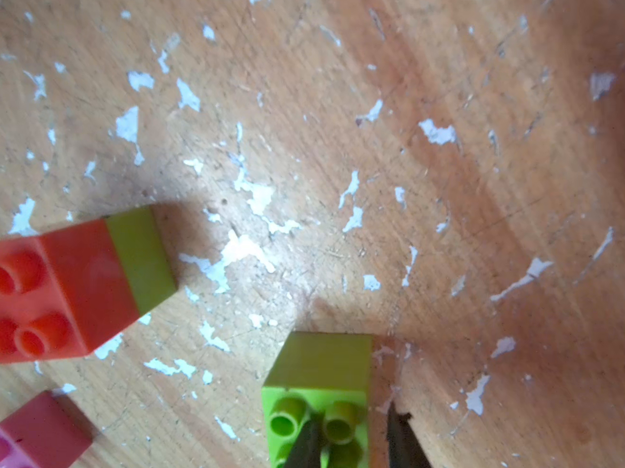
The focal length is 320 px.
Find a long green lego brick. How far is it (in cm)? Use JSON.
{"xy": [133, 228], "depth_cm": 10.4}
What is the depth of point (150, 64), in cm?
9.9
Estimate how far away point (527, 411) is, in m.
0.12
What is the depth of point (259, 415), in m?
0.13
